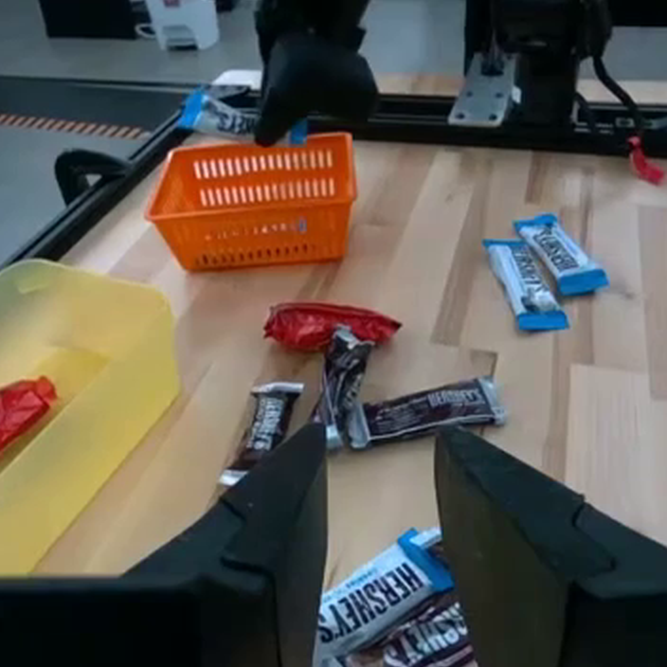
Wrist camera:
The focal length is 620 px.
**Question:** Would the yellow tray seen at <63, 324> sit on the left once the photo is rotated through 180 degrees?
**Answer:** No

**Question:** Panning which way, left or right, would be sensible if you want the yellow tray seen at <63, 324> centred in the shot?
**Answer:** Left

